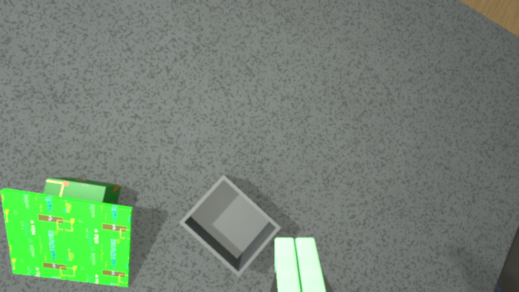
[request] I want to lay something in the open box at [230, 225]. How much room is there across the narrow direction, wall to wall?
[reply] 2.9 inches
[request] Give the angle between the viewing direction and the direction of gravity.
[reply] 9 degrees
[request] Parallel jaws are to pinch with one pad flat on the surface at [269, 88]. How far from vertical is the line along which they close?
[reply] 0 degrees
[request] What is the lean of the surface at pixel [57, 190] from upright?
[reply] 90 degrees
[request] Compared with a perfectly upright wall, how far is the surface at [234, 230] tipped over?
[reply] 90 degrees
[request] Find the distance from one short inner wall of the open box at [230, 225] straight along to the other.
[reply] 3.7 inches
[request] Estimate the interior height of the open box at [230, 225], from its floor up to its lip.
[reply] 2.1 inches
